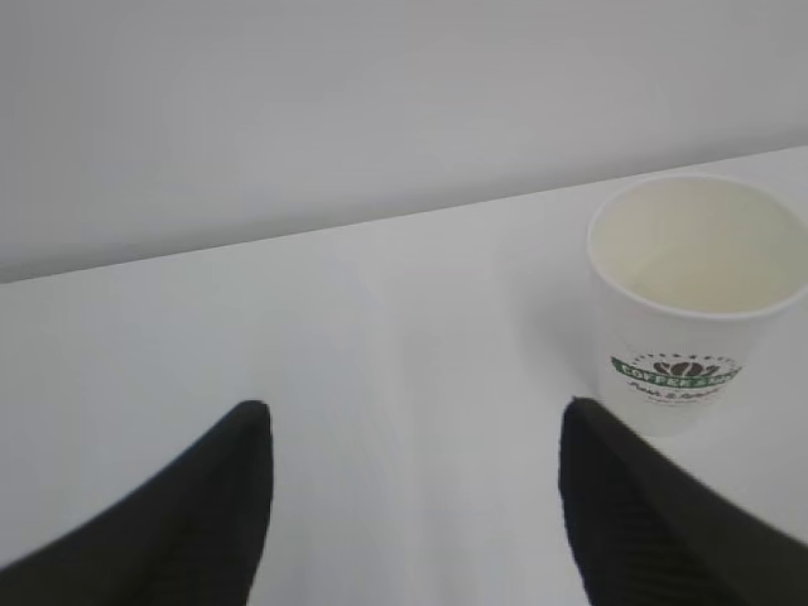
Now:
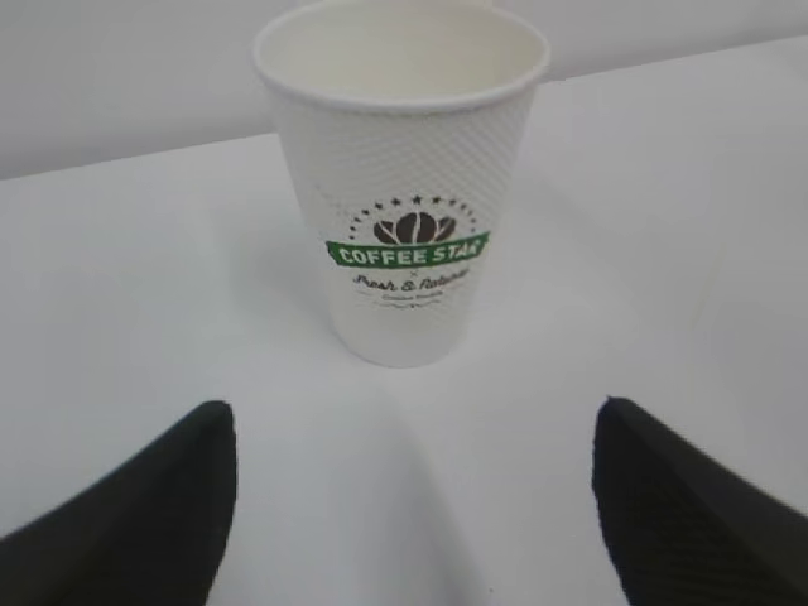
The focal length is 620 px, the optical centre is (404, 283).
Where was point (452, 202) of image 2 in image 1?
[720, 358]
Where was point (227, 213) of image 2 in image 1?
[512, 267]
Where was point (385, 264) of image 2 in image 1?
[656, 382]
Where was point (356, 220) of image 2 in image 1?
[641, 357]
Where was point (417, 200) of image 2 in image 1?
[693, 357]
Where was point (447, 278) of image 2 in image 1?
[702, 394]
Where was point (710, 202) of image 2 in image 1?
out of view
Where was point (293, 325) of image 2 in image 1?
[565, 381]
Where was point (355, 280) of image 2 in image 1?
[629, 383]
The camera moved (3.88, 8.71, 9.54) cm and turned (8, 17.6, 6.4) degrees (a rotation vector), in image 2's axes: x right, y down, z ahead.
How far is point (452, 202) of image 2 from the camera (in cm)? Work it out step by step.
Match in image 1: (720, 358)
Lens distortion: small
Without the rotation = (720, 358) rotated by (-8, -17.6, -6.4) degrees = (521, 413)
Disparity in y = 413 - 202 = 211 px
Pixels from centre = 413 - 283 = 130 px
Depth = (focal length * move down - pixels from centre * move ahead) / disparity = (620 * 8.71 - 130 * 9.54) / 211 = (5400.2 - 1240.2) / 211 = 4160 / 211 = 19.7 cm
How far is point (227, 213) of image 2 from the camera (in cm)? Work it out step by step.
Match in image 1: (512, 267)
Lens distortion: small
Without the rotation = (512, 267) rotated by (-8, -17.6, -6.4) degrees = (323, 353)
Disparity in y = 353 - 213 = 140 px
Pixels from centre = 353 - 283 = 70 px
Depth = (focal length * move down - pixels from centre * move ahead) / disparity = (620 * 8.71 - 70 * 9.54) / 140 = (5400.2 - 667.8) / 140 = 4732.4 / 140 = 33.8 cm
